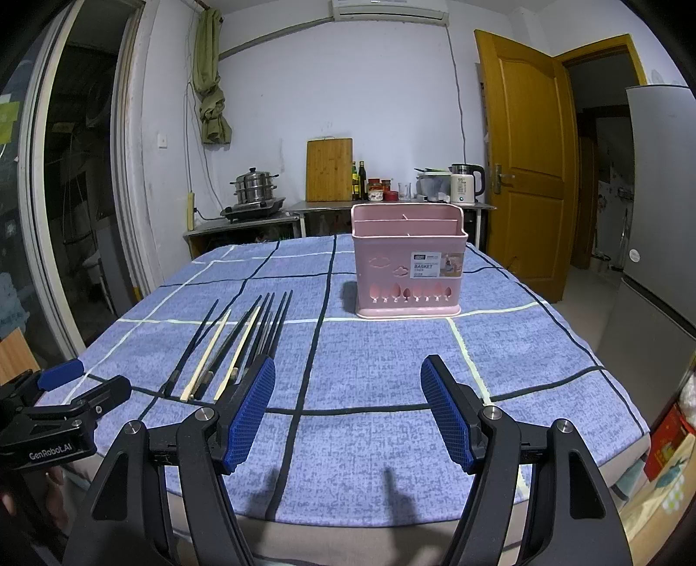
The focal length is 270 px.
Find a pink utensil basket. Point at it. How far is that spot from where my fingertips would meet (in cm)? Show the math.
Where the fingertips would meet: at (347, 366), depth ≈ 12.9 cm
Pink utensil basket: at (409, 261), depth ≈ 31.9 cm
Forward = object depth − fingertip depth = 31.9 − 12.9 = 19.0 cm
Right of the fingertips ≈ 7.7 cm
Down from the fingertips ≈ -7.4 cm
Total distance = √(forward² + right² + down²) = √(19.0² + 7.7² + (-7.4)²) = 21.8 cm
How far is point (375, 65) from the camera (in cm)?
134.7
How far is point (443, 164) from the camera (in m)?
1.62
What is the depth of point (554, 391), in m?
0.19
